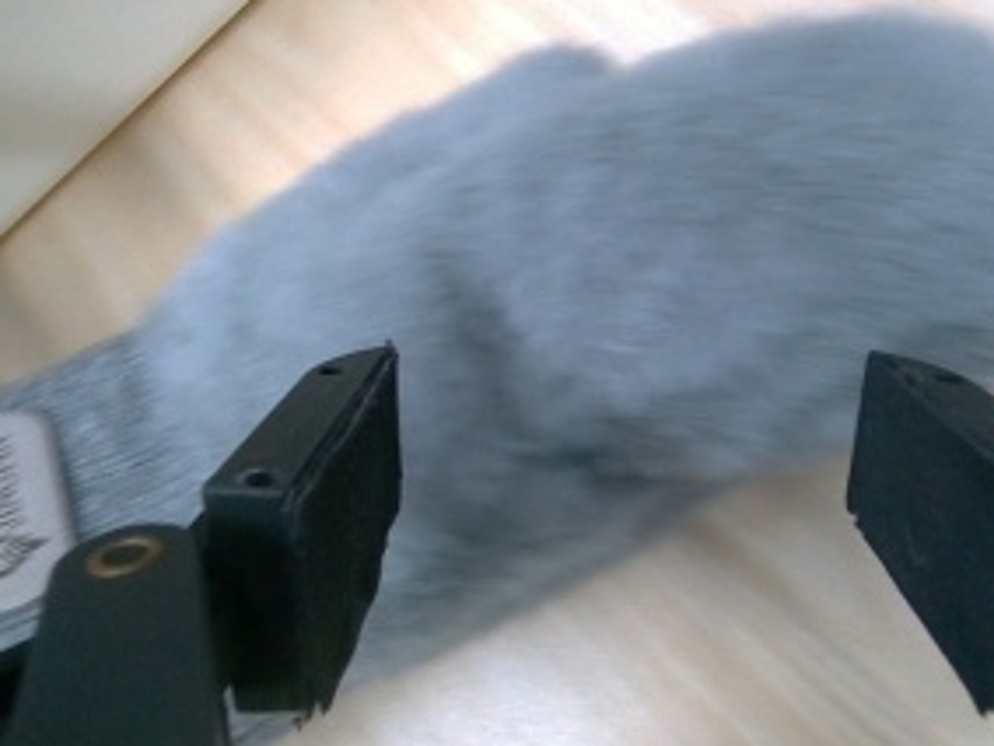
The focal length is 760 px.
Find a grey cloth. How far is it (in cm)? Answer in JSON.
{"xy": [638, 243], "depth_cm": 13.1}
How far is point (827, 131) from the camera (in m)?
0.128
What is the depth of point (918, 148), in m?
0.127
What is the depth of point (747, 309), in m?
0.125
